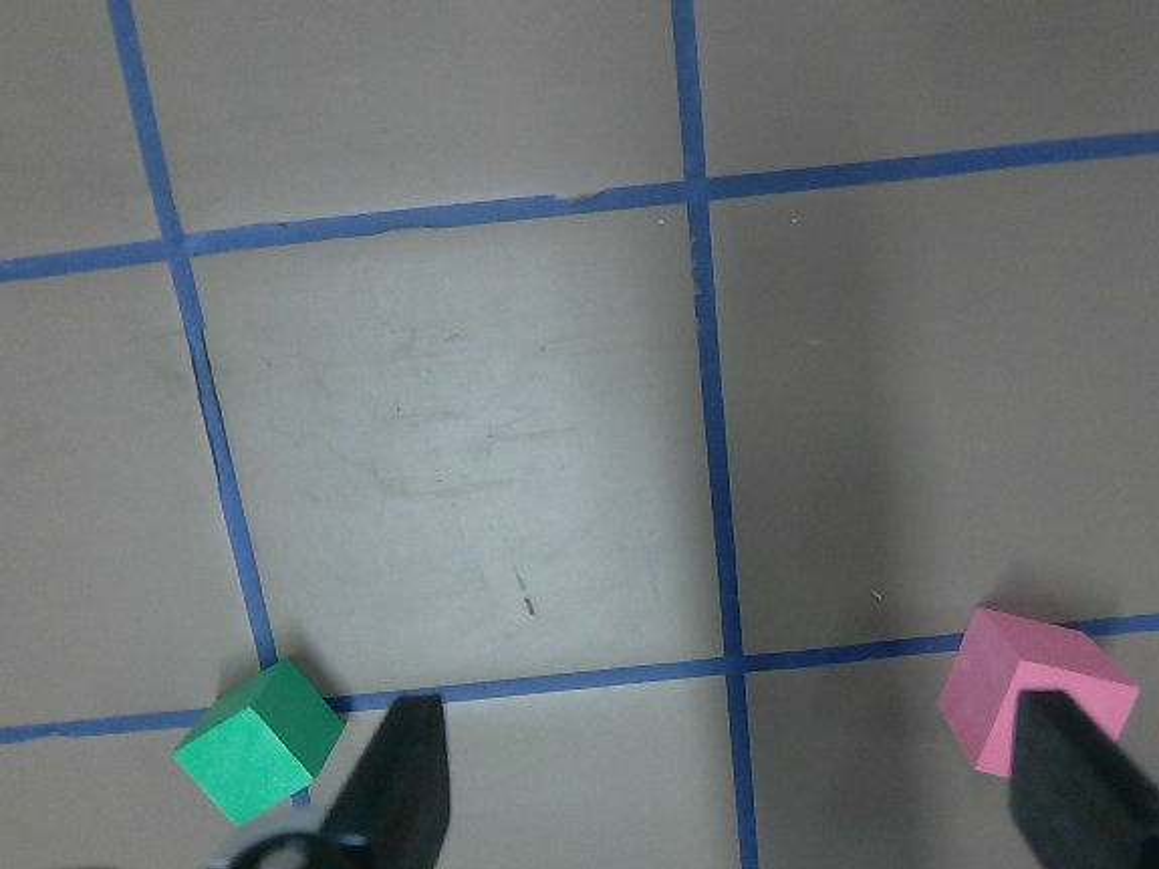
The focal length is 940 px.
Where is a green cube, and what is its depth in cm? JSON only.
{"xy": [263, 745], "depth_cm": 44.0}
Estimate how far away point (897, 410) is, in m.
0.454
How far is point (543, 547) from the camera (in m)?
0.471
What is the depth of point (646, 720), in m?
0.499
